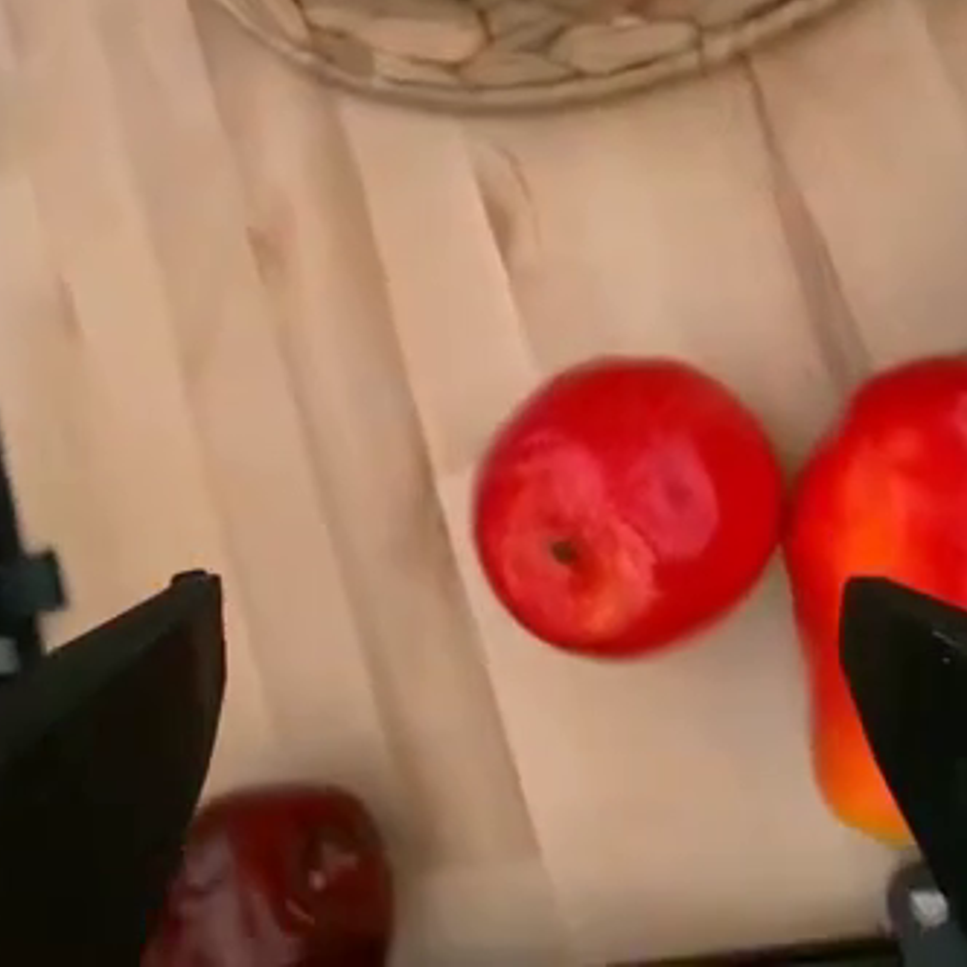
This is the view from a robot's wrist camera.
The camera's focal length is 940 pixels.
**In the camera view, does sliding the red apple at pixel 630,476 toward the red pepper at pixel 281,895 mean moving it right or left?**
Left

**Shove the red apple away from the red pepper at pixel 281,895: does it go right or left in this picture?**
Right

